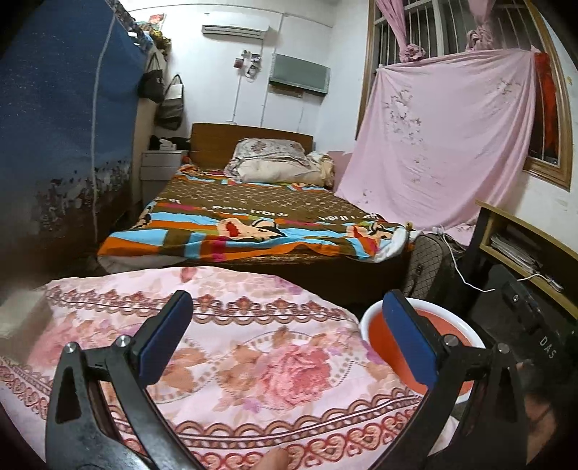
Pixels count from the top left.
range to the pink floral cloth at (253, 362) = 0.19 metres
